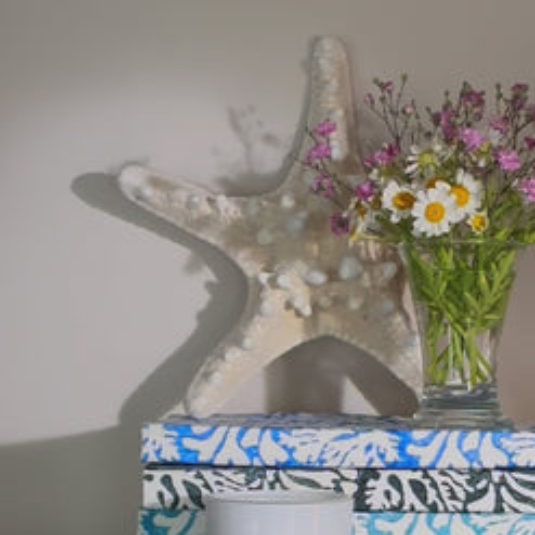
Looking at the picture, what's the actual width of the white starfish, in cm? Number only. 15.6
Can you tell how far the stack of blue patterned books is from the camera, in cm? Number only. 101.5
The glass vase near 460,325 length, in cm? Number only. 8.9
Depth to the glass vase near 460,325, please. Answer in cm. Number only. 110.9
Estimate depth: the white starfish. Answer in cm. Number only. 117.2
